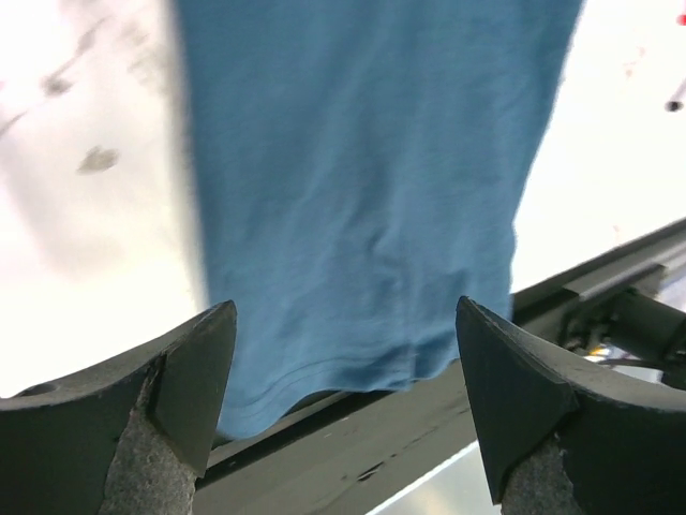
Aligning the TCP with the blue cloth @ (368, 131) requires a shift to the right.
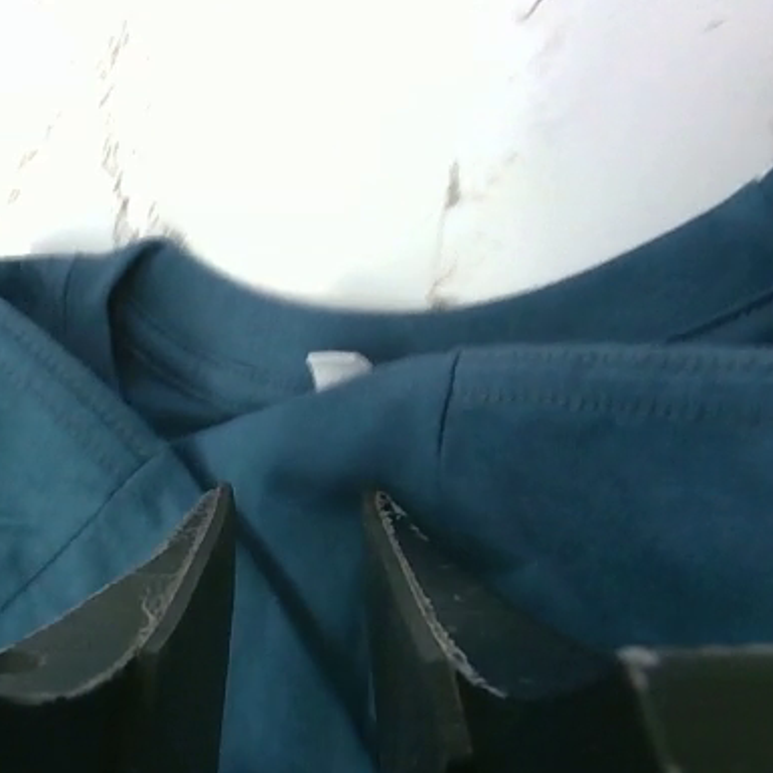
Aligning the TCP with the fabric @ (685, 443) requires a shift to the right.
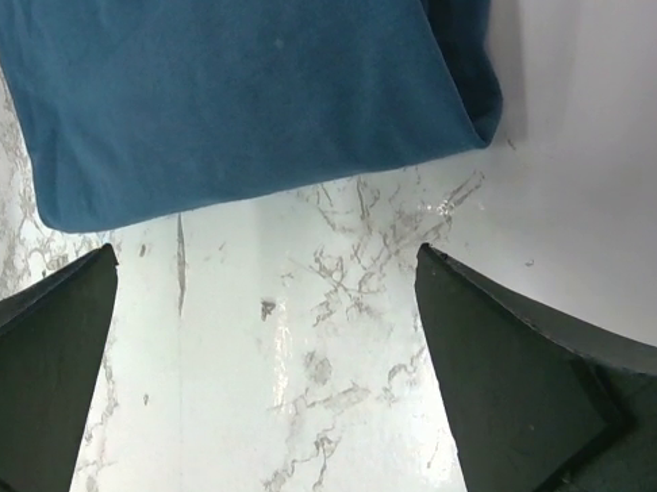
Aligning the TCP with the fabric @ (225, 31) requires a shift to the left.
